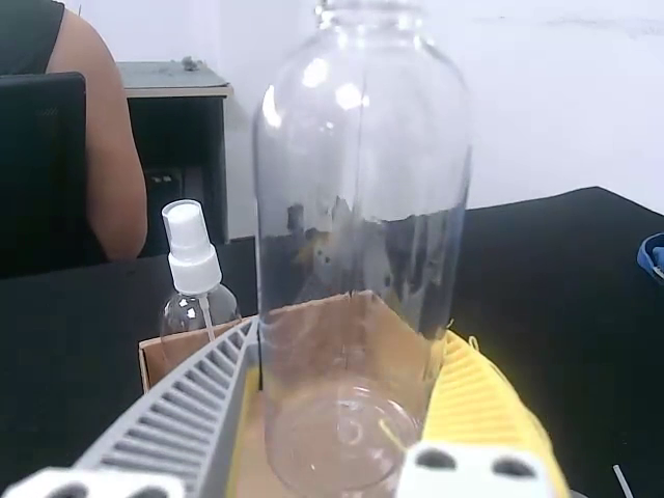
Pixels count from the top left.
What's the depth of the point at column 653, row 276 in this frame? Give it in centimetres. 46.9 cm.
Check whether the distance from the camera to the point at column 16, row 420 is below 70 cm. Yes.
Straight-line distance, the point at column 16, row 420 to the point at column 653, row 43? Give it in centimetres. 87.8 cm.
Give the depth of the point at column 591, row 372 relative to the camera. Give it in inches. 14.3 in.
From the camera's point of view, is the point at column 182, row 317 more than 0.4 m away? No.
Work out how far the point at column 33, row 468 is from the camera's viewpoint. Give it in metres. 0.265 m.
